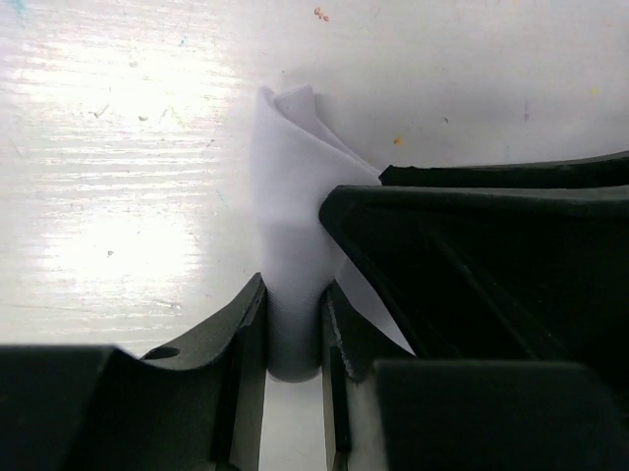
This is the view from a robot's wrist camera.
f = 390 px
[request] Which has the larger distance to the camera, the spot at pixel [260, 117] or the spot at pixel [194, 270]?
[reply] the spot at pixel [194, 270]
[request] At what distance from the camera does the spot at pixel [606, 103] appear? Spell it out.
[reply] seventeen centimetres
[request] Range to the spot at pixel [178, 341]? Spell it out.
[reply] eight centimetres
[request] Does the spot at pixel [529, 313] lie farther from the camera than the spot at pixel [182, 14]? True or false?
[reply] false
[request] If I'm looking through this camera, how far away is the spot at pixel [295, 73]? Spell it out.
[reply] fifteen centimetres
